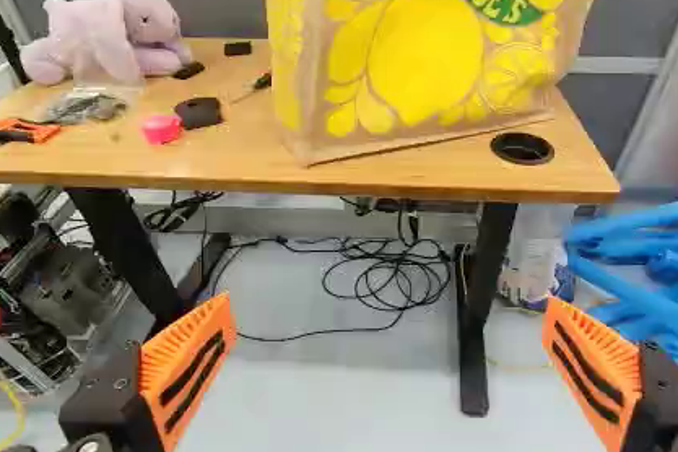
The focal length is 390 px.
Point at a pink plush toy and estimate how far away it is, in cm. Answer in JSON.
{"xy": [121, 34], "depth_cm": 69.1}
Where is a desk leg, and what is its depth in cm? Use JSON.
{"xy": [106, 208], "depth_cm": 83.1}
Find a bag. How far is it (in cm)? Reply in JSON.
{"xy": [428, 5], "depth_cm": 53.9}
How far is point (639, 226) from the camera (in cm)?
124.1
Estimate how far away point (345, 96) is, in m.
0.538
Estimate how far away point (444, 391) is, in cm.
103.9
